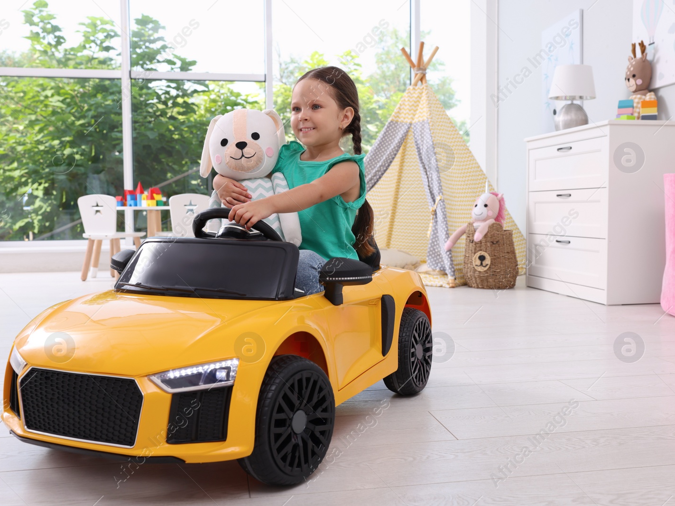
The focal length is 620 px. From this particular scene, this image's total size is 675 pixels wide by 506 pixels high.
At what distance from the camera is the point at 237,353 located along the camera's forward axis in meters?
1.13

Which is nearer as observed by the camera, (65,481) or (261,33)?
(65,481)

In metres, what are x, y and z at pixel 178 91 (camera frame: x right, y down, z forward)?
(-1.62, -1.64, 6.37)

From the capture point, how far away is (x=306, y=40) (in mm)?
6477

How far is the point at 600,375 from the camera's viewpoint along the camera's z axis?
2.03 m

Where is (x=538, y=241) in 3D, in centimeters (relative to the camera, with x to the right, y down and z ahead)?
(137, -8, 425)

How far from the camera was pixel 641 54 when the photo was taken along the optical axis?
3721 mm

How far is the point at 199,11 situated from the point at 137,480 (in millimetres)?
5965

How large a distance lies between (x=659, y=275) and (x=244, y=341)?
307cm

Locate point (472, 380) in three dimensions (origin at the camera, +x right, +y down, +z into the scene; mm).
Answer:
(435, 410, 2005)

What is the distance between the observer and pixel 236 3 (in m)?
6.37

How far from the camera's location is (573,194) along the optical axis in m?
3.78

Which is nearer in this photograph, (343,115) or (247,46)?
(343,115)

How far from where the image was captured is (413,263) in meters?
5.01

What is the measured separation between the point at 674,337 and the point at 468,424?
1.48 metres

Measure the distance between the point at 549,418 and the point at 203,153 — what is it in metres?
1.18

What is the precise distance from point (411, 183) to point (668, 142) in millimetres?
2183

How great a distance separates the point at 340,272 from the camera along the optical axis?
1344 mm

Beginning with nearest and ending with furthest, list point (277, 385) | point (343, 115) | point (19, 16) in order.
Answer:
point (277, 385) → point (343, 115) → point (19, 16)

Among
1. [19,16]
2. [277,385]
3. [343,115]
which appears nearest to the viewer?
[277,385]

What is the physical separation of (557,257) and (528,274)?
0.42m

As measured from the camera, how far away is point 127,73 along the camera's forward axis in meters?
6.26

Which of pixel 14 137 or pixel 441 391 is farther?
pixel 14 137
